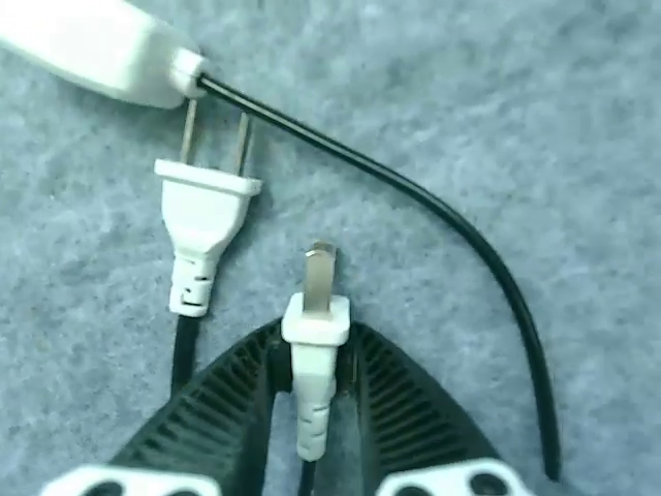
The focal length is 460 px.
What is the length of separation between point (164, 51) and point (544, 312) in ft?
0.332

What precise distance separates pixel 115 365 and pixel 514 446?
0.360 feet

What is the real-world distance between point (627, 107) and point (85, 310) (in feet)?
0.485

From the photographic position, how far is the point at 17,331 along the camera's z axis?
14.3cm

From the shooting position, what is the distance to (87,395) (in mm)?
138

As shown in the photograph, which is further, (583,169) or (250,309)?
(250,309)

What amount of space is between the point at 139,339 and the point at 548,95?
12.2 cm

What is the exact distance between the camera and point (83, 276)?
135 millimetres

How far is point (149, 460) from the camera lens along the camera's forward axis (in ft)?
0.262

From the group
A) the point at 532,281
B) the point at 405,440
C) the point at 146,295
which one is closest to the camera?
the point at 405,440

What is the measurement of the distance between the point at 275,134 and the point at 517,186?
0.060 metres

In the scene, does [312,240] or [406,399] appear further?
[312,240]

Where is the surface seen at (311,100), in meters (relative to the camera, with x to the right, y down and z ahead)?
(-0.008, -0.036, 0.115)

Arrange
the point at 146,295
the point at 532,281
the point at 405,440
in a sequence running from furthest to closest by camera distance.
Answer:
the point at 146,295 > the point at 532,281 > the point at 405,440

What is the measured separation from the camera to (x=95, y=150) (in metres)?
0.130

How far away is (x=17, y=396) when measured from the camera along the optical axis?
145 mm

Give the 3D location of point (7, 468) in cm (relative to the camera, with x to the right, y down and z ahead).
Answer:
(-10.8, 7.1, 14.9)

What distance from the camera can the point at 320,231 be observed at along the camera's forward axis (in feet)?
0.384

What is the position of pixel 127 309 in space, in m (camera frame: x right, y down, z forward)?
(-0.061, 0.017, 0.132)

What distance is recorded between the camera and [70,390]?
140 mm

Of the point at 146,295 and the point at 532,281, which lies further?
the point at 146,295

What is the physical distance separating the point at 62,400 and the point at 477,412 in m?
0.120

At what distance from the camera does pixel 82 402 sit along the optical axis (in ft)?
0.456
